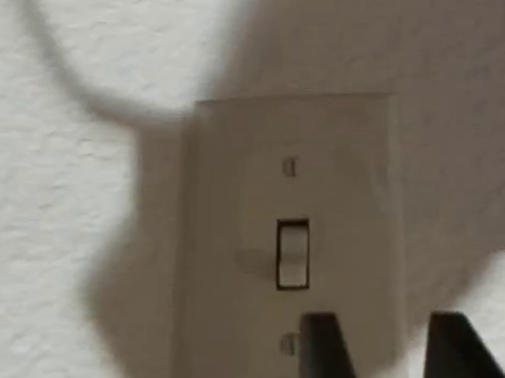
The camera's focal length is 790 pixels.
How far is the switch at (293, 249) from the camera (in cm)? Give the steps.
Actual size: about 2.4 cm
Edges: (293, 219), (293, 290)
Size in pixels = 290 - 219 = 71 px
Depth = focal length * actual size / size in pixels = 790 * 2.4 / 71 = 26.7 cm
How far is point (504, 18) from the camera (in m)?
0.271
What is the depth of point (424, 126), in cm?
26.2
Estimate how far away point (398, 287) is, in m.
0.245
